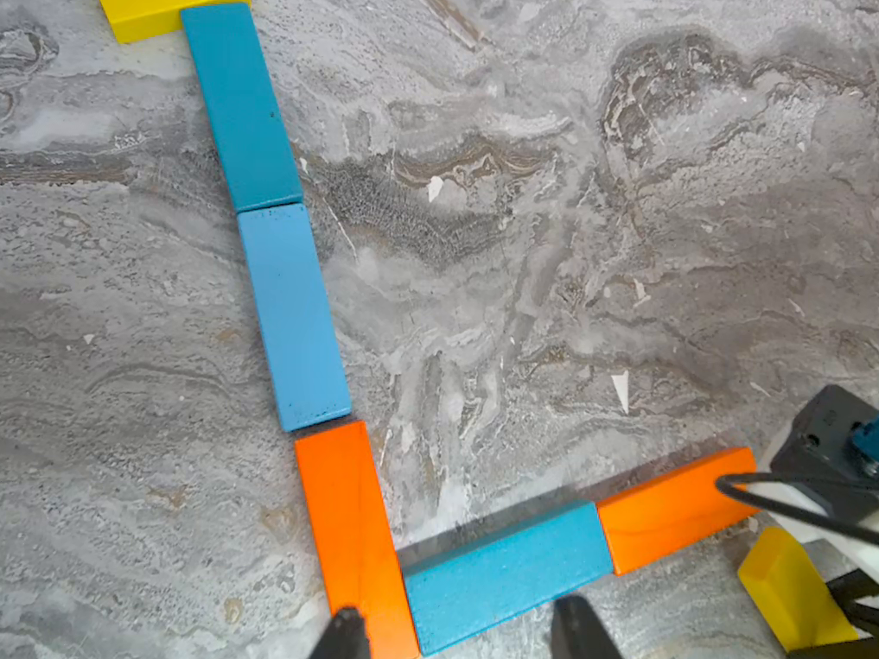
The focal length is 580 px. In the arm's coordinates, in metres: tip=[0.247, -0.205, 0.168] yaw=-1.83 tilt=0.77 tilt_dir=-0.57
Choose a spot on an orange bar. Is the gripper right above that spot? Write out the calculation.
Orange bar: pixel (334, 453)
Going straight down, the gripper lands at: (359, 527)
Error right in the picture: about -0.011 m
Error up in the picture: about 0.026 m
Picture right, in the arm's axes = (cos(yaw), sin(yaw)) = (cos(-1.83), sin(-1.83)) = (-0.256, -0.967)
Picture up, in the arm's axes = (-sin(yaw), cos(yaw)) = (0.967, -0.256)
Move = error right * picture right + error up * picture up = -0.011 * (-0.256, -0.967) + 0.026 * (0.967, -0.256) = (0.028, 0.004) m
Target = tip + move = (0.247, -0.205) + (0.028, 0.004) = (0.275, -0.201) m
Length of the move = sqrt(0.028^2 + 0.004^2) = 0.028 m
Lined up (within 0.02 m)? 0.028 >= 0.02, so no
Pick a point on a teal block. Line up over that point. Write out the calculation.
Teal block: pixel (248, 129)
Going straight down, the gripper lands at: (359, 527)
Error right in the picture: about -0.053 m
Error up in the picture: about 0.152 m
Picture right, in the arm's axes = (cos(yaw), sin(yaw)) = (cos(-1.83), sin(-1.83)) = (-0.256, -0.967)
Picture up, in the arm's axes = (-sin(yaw), cos(yaw)) = (0.967, -0.256)
Move = error right * picture right + error up * picture up = -0.053 * (-0.256, -0.967) + 0.152 * (0.967, -0.256) = (0.161, 0.012) m
Target = tip + move = (0.247, -0.205) + (0.161, 0.012) = (0.408, -0.193) m
Length of the move = sqrt(0.161^2 + 0.012^2) = 0.161 m
Already lined up (within 0.02 m)? 0.161 >= 0.02, so no
